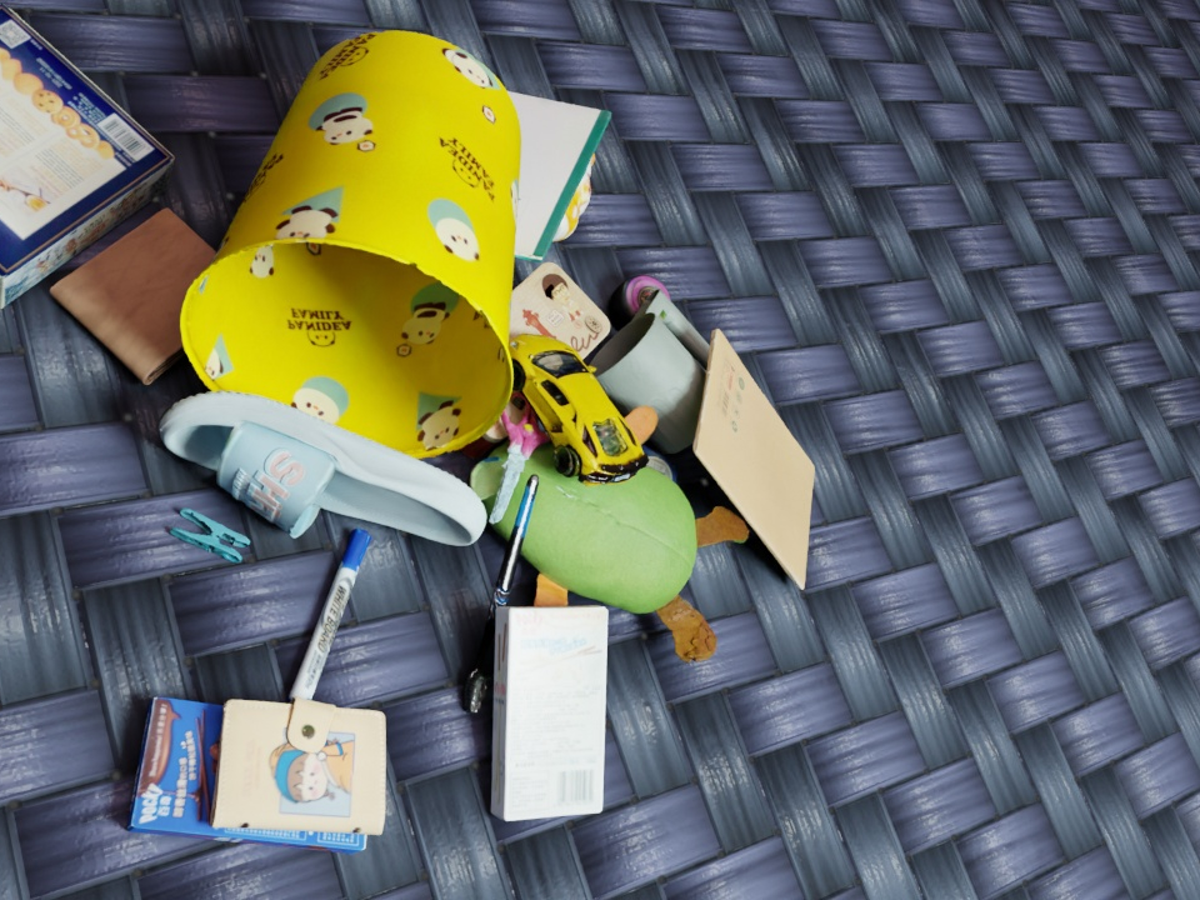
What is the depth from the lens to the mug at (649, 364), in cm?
104.1
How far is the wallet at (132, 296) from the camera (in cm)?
87.1
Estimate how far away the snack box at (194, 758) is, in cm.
77.6
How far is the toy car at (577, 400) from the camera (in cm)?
90.9
